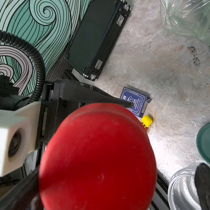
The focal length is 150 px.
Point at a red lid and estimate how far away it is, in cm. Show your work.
Pixel: (97, 162)
Endpoints: (41, 162), (156, 162)
Apparent size = 156 - 41 = 115 px
Actual size: about 6.2 cm
Distance = focal length * actual size / apparent size = 150 * 6.2 / 115 = 8.1 cm
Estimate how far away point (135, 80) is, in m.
0.473
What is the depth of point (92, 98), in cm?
16.6
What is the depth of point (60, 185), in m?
0.074
